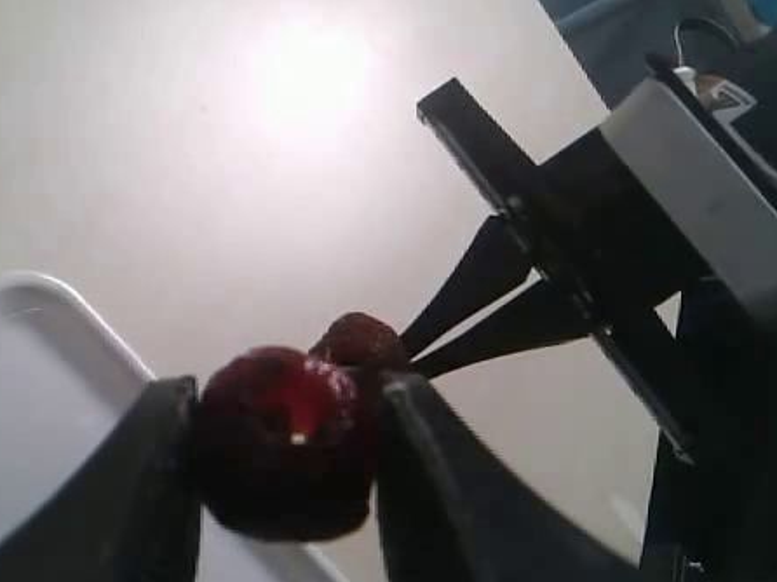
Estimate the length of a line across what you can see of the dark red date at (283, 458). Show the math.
Physical span ≈ 2.4 cm
Edges: (283, 347), (283, 539)
Apparent span = 539 - 347 = 192 px
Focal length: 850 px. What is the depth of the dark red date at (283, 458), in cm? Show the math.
Depth = focal length × physical span / apparent span = 850 × 2.4 / 192 = 10.6 cm
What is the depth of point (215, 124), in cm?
45.1
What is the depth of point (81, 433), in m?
0.332
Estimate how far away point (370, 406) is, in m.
0.111
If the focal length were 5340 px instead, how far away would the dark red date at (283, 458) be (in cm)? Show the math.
Depth = focal length × physical span / apparent span = 5340 × 2.4 / 192 = 66.8 cm
